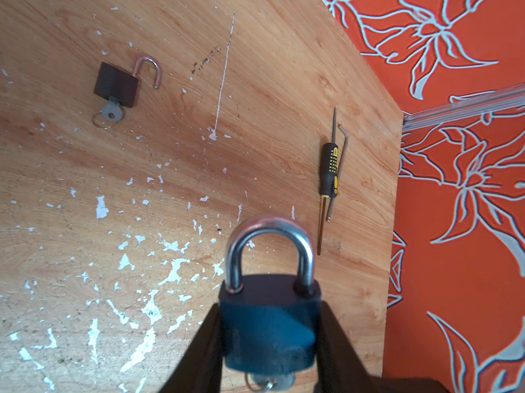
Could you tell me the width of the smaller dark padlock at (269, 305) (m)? approx. 0.036m
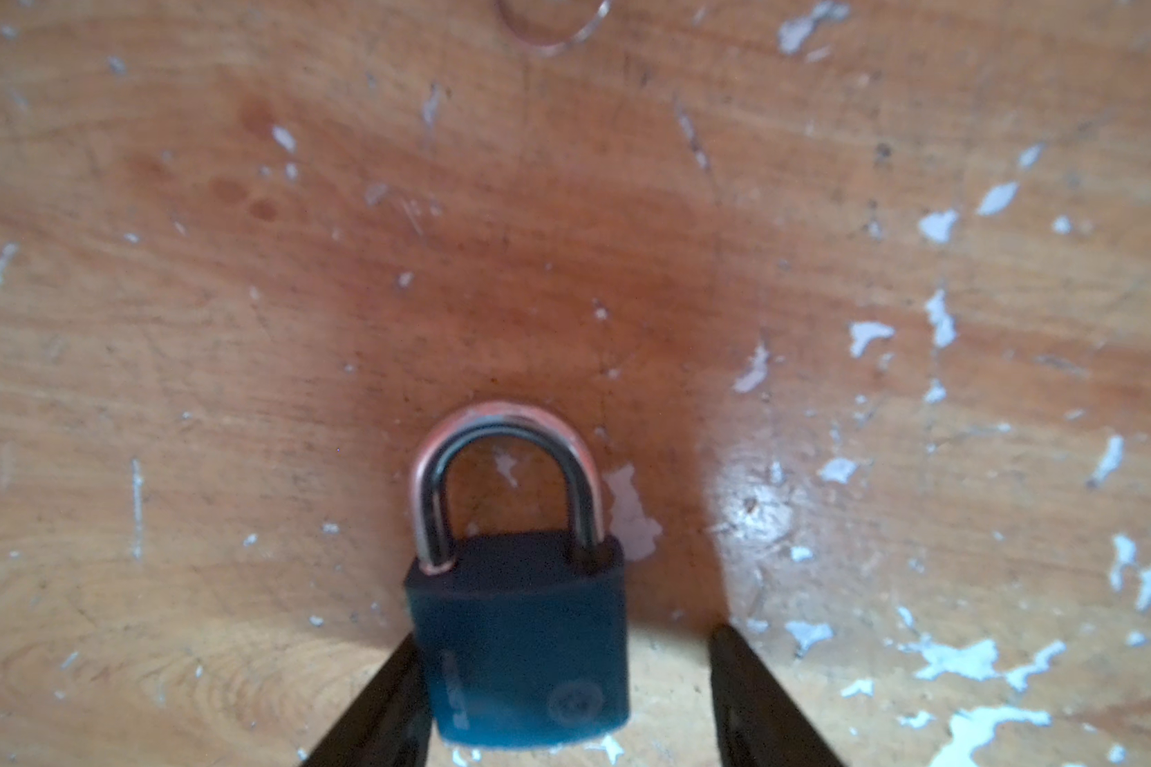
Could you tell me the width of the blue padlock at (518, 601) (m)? approx. 0.038m
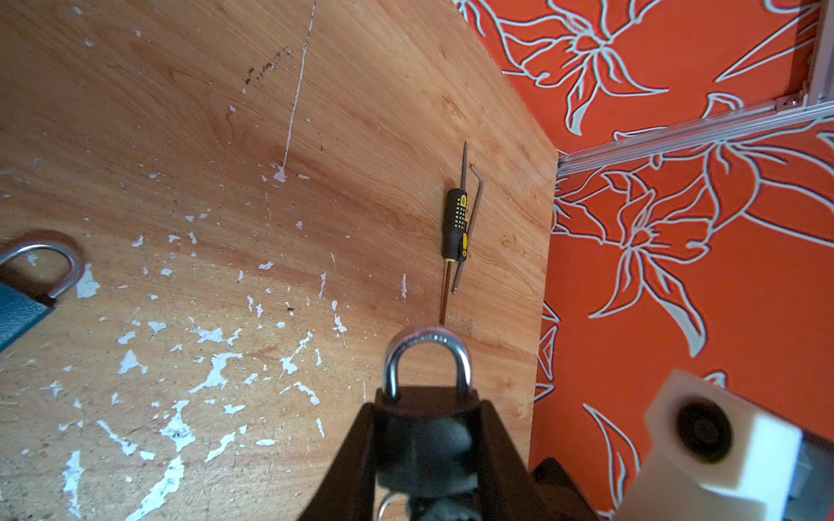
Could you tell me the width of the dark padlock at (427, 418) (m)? approx. 0.029m
